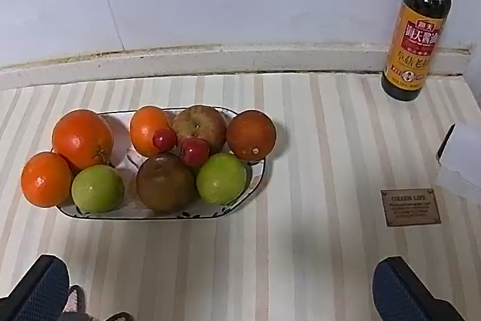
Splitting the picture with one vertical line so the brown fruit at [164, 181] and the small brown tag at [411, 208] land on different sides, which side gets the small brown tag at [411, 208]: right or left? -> Right
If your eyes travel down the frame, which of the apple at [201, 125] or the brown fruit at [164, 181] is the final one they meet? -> The brown fruit
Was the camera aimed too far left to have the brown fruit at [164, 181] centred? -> No
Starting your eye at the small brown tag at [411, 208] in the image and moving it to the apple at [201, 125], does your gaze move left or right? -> Left
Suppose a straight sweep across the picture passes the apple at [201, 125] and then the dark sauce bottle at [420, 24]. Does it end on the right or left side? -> Right
